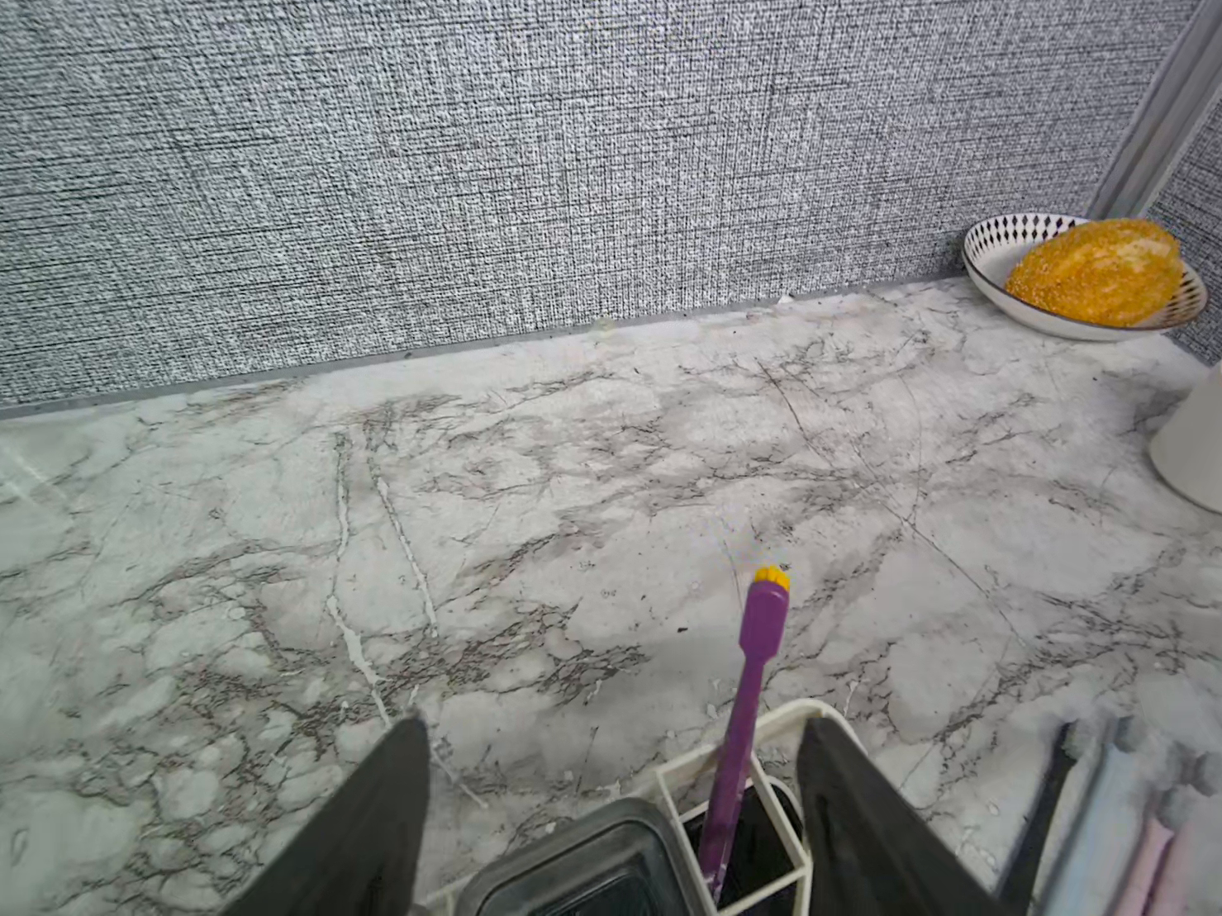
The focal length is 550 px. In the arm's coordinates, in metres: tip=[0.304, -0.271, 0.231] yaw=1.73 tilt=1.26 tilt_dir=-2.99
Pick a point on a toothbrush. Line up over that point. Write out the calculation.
Toothbrush: pixel (740, 741)
Where the gripper would land: (601, 878)
Error right in the picture ≈ 0.047 m
Error up in the picture ≈ 0.031 m
Picture right, in the arm's axes = (cos(yaw), sin(yaw)) = (cos(1.73), sin(1.73)) = (-0.159, 0.987)
Picture up, in the arm's axes = (-sin(yaw), cos(yaw)) = (-0.987, -0.159)
Move = error right * picture right + error up * picture up = 0.047 * (-0.159, 0.987) + 0.031 * (-0.987, -0.159) = (-0.038, 0.041) m
New position = tip + move = (0.304, -0.271) + (-0.038, 0.041) = (0.266, -0.230) m
Distance to move = sqrt((-0.038)^2 + 0.041^2) = 0.056 m
Lined up before the move (within 0.02 m)? 0.056 >= 0.02, so no
